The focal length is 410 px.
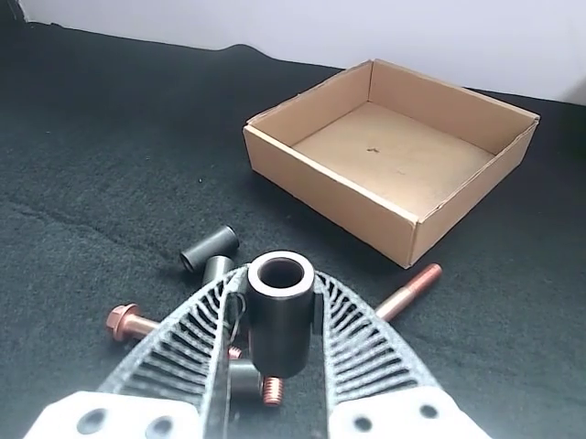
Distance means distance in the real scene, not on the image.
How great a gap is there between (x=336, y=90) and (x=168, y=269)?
0.219 metres

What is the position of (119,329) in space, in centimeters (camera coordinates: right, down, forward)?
(-9.8, 5.9, 22.1)

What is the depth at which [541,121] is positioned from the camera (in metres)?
0.377

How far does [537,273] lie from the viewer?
0.828 feet

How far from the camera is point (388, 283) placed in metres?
0.250

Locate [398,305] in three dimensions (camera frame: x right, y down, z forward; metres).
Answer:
(0.053, 0.048, 0.230)

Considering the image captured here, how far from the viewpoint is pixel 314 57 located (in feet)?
1.604

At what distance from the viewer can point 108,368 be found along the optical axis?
0.219 metres

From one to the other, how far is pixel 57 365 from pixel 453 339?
21.3cm

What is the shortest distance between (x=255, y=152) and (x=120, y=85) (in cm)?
24.2

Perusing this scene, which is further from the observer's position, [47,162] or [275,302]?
[47,162]

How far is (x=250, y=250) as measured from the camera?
0.274m

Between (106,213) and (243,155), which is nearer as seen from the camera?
(106,213)

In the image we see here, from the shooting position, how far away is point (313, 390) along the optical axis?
0.206 meters

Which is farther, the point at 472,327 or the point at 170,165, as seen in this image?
the point at 170,165

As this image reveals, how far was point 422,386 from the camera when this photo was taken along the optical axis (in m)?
0.086

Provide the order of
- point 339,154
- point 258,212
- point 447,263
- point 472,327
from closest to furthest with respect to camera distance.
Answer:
point 472,327
point 447,263
point 258,212
point 339,154

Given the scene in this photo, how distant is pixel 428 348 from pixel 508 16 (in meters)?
0.330

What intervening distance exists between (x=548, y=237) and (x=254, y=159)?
0.708ft

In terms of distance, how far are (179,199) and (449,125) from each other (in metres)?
0.234

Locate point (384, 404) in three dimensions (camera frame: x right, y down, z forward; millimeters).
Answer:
(15, 35, 79)

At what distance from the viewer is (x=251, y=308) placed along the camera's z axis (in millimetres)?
123

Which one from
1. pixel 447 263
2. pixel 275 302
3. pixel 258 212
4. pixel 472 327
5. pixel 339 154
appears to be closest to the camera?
pixel 275 302
